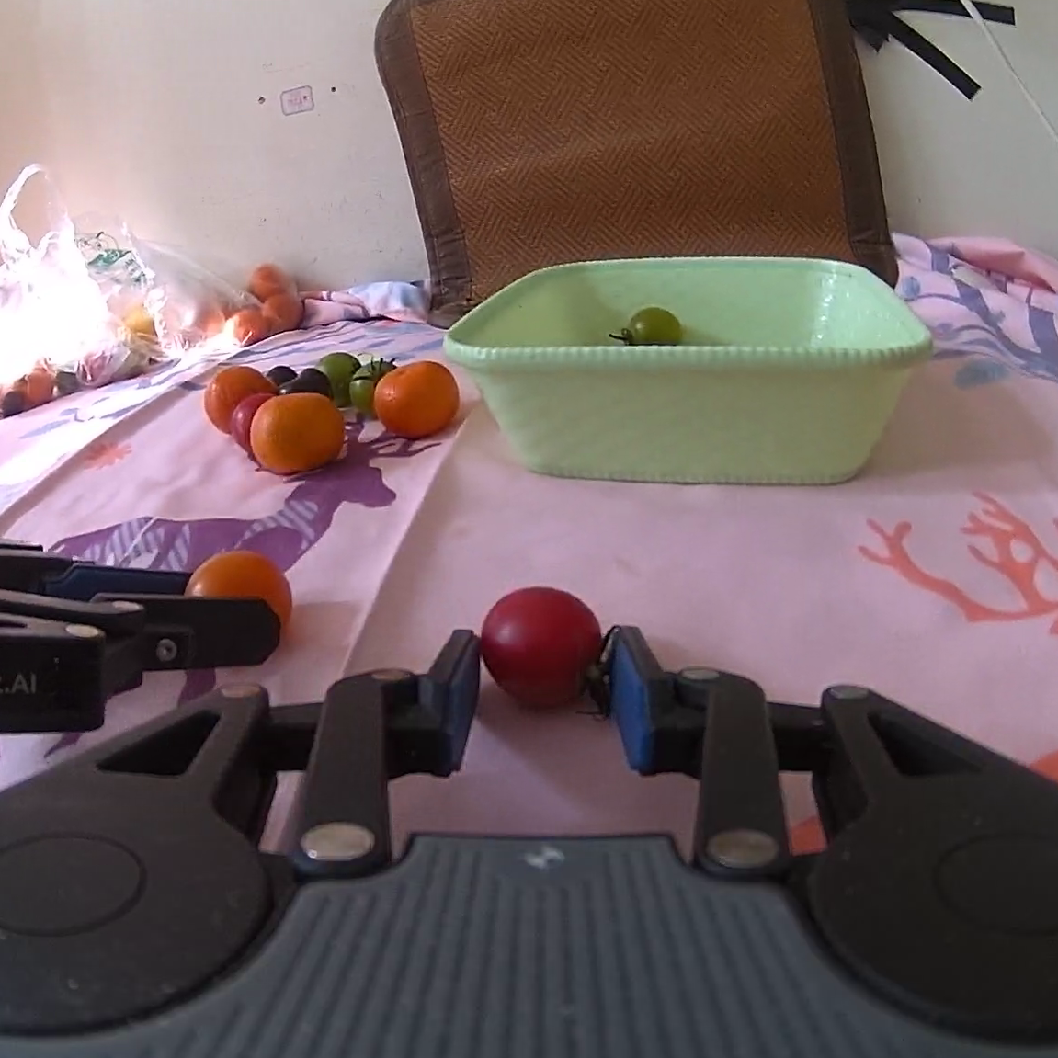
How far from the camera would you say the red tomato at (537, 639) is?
13 cm
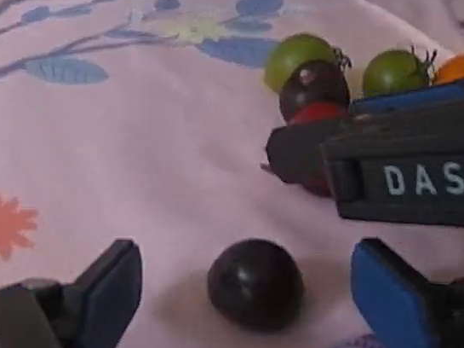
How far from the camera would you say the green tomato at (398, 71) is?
25 cm
